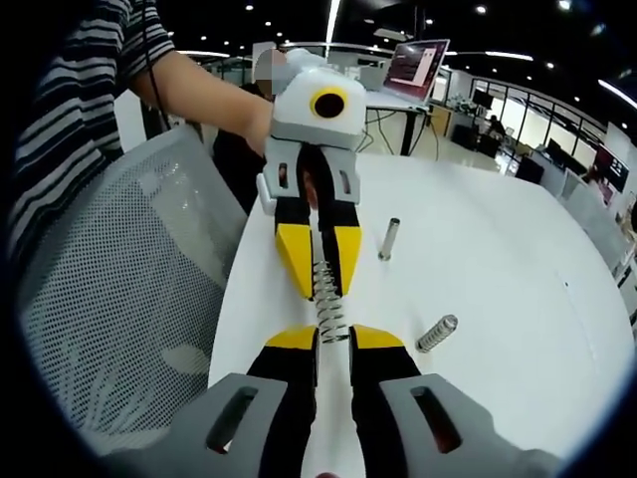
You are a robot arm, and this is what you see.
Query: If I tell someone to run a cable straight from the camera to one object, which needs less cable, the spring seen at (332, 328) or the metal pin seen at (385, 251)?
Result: the spring
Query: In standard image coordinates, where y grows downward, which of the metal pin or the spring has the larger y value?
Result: the spring
